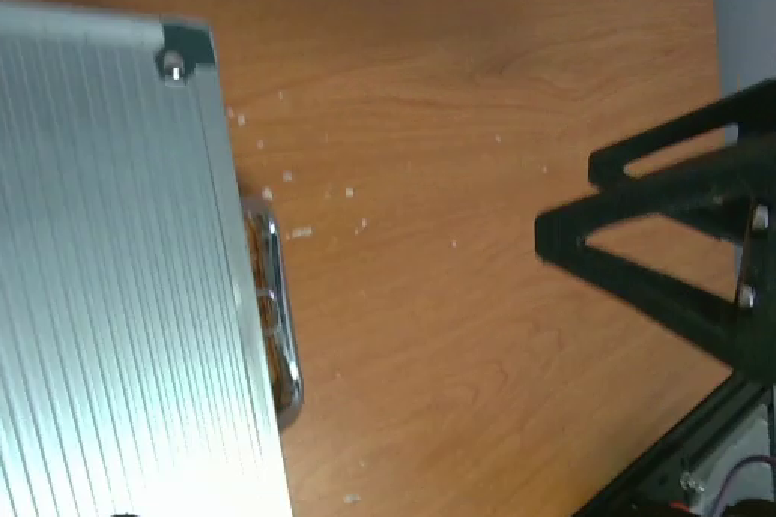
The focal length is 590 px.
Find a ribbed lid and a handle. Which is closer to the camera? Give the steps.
Ribbed lid: pixel (78, 353), depth ≈ 17.4 cm
Handle: pixel (277, 331), depth ≈ 27.2 cm
Compare the depths: 17.4 < 27.2
Closer to the camera: ribbed lid
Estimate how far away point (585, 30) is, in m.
0.412
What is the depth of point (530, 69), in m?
0.379
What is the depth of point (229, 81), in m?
0.258
